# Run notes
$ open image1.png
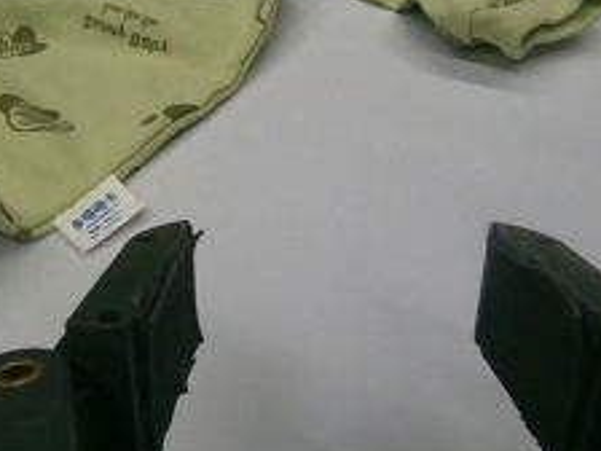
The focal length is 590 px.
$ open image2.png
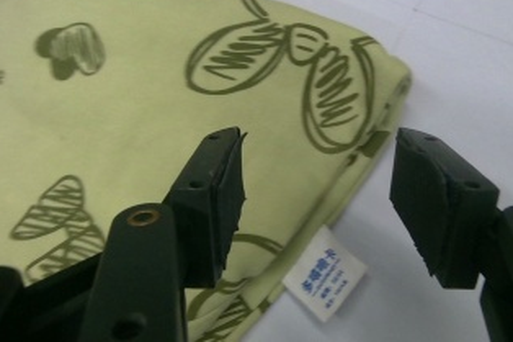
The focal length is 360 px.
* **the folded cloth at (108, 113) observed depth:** 14.6 cm
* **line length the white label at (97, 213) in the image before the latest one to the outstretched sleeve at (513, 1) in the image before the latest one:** 18.5 cm
